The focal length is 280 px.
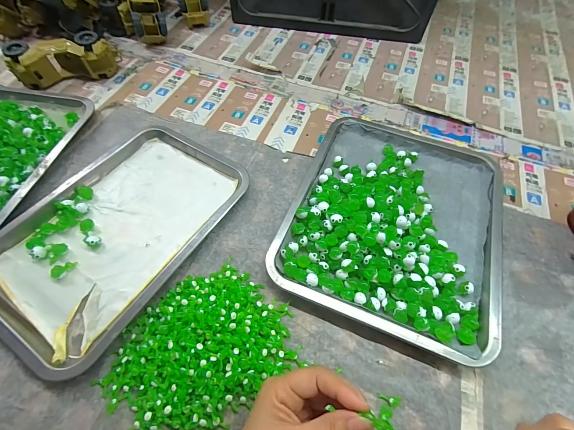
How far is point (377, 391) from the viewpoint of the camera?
10.91 inches

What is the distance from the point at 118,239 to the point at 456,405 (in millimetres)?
420

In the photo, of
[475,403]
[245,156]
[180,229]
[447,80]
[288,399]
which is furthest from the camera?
[447,80]

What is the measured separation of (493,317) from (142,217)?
436 mm

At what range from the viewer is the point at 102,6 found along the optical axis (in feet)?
1.880

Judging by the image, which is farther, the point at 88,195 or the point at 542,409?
the point at 88,195

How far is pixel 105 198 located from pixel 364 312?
371mm

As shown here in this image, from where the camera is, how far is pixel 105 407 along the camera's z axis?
264 millimetres

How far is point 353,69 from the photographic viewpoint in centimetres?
55.7

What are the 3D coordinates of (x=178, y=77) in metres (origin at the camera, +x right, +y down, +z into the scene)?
(-0.210, -0.267, 0.534)

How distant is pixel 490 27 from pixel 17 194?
3.185 feet

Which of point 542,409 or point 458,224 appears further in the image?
point 458,224

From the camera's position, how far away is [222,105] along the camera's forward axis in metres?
0.496

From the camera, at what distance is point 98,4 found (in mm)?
566

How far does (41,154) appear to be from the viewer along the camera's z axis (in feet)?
1.301

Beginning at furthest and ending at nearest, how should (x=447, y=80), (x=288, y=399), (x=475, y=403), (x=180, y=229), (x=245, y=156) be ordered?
(x=447, y=80)
(x=245, y=156)
(x=180, y=229)
(x=475, y=403)
(x=288, y=399)

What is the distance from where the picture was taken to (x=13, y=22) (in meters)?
0.560

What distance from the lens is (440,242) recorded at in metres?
0.353

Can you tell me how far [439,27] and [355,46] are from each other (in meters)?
0.220

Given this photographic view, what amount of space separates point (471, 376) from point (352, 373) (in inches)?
4.88

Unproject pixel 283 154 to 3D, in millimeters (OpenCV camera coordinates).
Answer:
(-6, -96, 440)

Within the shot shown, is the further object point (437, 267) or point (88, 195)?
point (88, 195)

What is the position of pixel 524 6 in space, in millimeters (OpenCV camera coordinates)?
(593, -521, 689)
